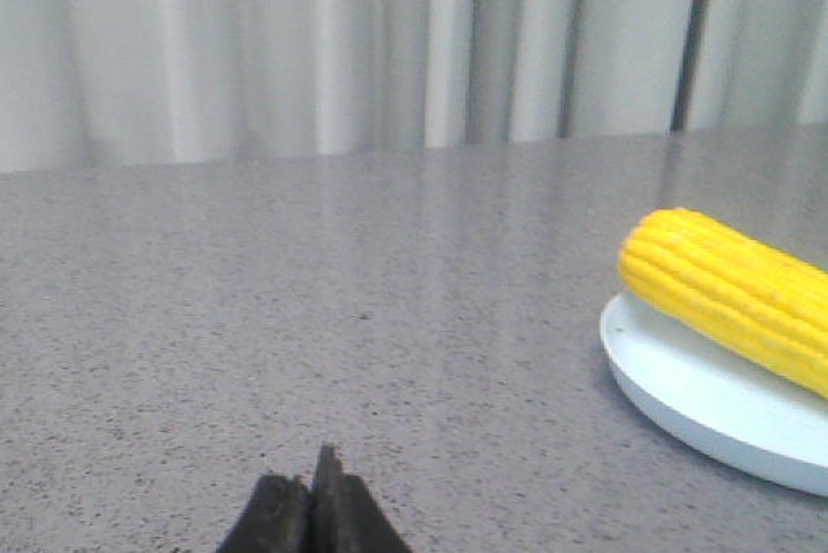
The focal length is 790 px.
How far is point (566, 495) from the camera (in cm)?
30.1
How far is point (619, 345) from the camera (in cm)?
37.8
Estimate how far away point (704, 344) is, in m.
0.39
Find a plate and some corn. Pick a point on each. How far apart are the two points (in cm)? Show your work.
Plate: at (736, 411), depth ≈ 34.0 cm
Corn: at (751, 297), depth ≈ 34.7 cm
Offset across the image ≈ 5.0 cm
Depth offset = 34.7 − 34.0 = 0.7 cm
Distance = √(offset across the image² + depth offset²) = √(5.0² + 0.7²) = 5.0 cm
